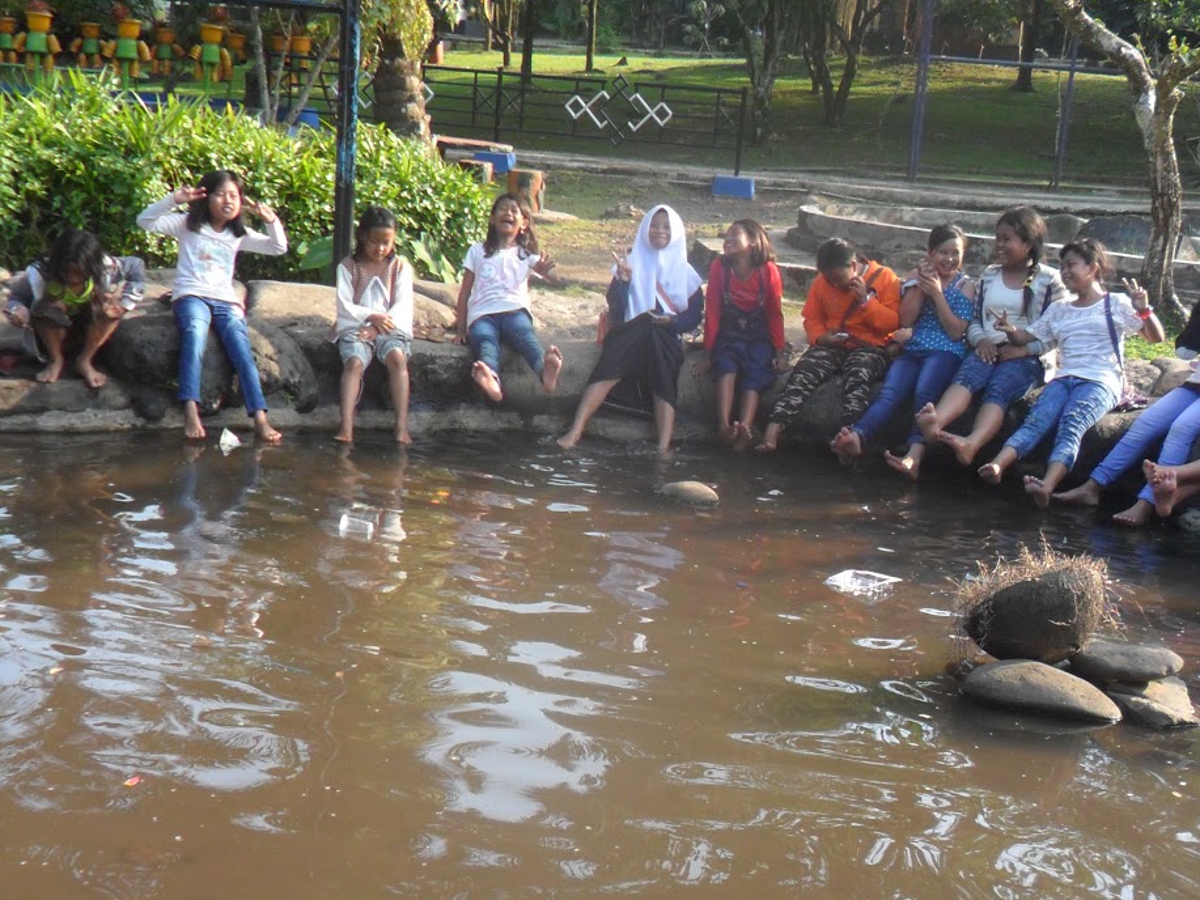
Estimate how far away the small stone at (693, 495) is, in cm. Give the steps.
Edge pixels: (658, 488), (720, 498)
Physical size ≈ 32.8 cm
Size in pixels = √((720 - 658)² + (498 - 488)²) = 63 px
Focal length ≈ 1620 px
Distance from the camera = focal length × physical size / size in pixels = 1620 × 32.8 / 63 = 843.4 cm
